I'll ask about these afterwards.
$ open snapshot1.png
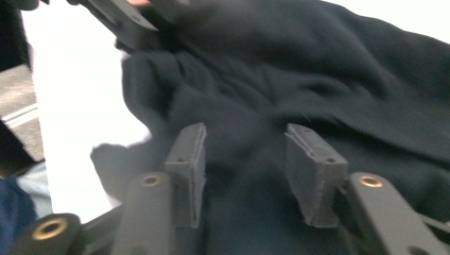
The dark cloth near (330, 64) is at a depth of 19.0 cm.
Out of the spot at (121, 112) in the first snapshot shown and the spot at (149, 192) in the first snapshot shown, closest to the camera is the spot at (149, 192) in the first snapshot shown.
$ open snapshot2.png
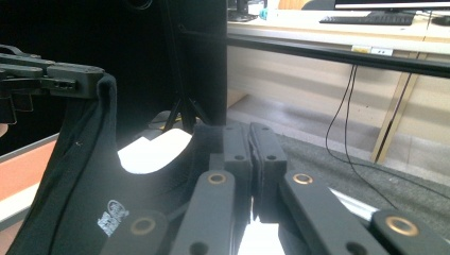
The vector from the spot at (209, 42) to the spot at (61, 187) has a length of 118.3 cm.
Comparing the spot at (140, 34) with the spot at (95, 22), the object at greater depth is the spot at (140, 34).
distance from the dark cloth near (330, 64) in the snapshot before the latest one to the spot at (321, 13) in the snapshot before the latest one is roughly 4.5 cm
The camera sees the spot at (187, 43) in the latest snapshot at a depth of 132.5 cm.
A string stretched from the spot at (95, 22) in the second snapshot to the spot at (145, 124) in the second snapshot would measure 68.9 cm.
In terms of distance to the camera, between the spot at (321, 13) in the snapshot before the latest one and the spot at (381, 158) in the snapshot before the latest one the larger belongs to the spot at (321, 13) in the snapshot before the latest one.
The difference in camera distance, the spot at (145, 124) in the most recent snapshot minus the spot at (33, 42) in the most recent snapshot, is 59.8 cm.
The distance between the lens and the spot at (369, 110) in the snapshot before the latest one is 18.2 cm.
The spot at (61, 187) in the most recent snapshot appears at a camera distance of 17.4 cm.
